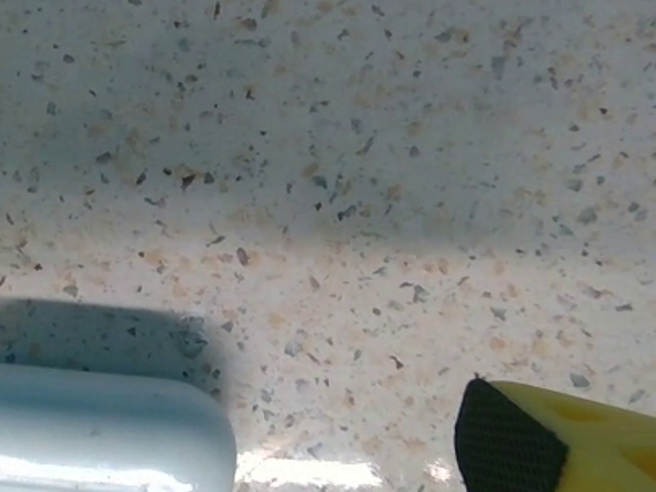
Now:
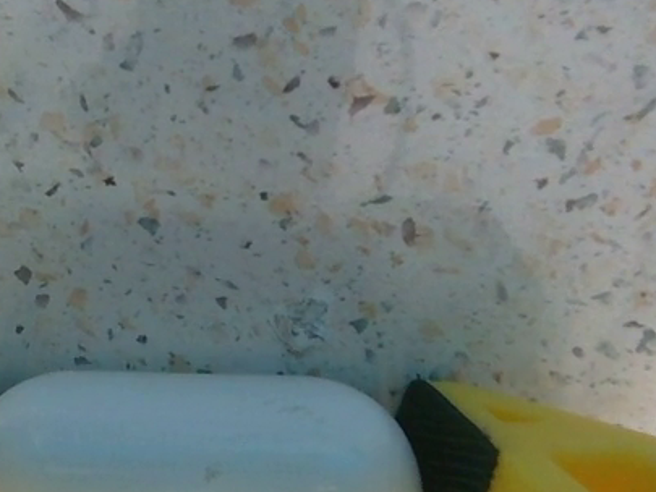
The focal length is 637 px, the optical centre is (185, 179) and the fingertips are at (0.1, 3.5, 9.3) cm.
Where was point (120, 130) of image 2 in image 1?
[37, 231]
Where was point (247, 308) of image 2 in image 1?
[150, 332]
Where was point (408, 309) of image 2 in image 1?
[257, 309]
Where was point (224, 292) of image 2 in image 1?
[132, 324]
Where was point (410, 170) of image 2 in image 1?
[231, 216]
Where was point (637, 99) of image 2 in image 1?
[360, 141]
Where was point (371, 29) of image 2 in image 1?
[182, 133]
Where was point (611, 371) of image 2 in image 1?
[402, 319]
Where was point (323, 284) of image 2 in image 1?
[196, 304]
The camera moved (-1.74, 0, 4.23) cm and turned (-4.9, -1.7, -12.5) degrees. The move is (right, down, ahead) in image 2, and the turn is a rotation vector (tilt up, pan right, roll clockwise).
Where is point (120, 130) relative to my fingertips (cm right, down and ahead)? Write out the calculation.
Same point in image 1: (37, 231)
Lens distortion: small
Corrected for the turn = (37, 231) rotated by (4.9, 1.7, 12.5) degrees = (55, 146)
Shift in x = 55 − 120 = -65 px
Pixels from centre = 55 − 185 = -130 px
Depth = (focal length × move right − pixels from centre × move ahead) / shift = (637 × (-1.74) − (-130) × 4.23) / (-65) = (-1108.38 − (-549.9)) / (-65) = -558.48 / (-65) = 8.6 cm
Right of the camera = (x − centre x) × depth / focal length = (120 − 185) × 8.6 / 637 = -0.9 cm
Down from the camera = (y − centre y) × depth / focal length = (130 − 179) × 8.6 / 637 = -0.7 cm
Offset = (right, down, depth) − fingertips = (-0.9, -0.7, 8.6) − (0.1, 3.5, 9.3) = (-1.0, -4.2, -0.7) cm
Between the fingers? no
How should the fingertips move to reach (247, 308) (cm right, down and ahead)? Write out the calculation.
Same point in image 1: (150, 332)
Lens distortion: small
Corrected for the turn = (150, 332) rotated by (4.9, 1.7, 12.5) degrees = (143, 267)
Shift in x = 143 − 247 = -104 px
Pixels from centre = 143 − 185 = -42 px
Depth = (focal length × move right − pixels from centre × move ahead) / shift = (637 × (-1.74) − (-42) × 4.23) / (-104) = (-1108.38 − (-177.66)) / (-104) = -930.72 / (-104) = 8.9 cm
Right of the camera = (x − centre x) × depth / focal length = (247 − 185) × 8.9 / 637 = 0.9 cm
Down from the camera = (y − centre y) × depth / focal length = (308 − 179) × 8.9 / 637 = 1.8 cm
Offset = (right, down, depth) − fingertips = (0.9, 1.8, 8.9) − (0.1, 3.5, 9.3) = (0.8, -1.7, -0.4) cm
Between the fingers? maybe
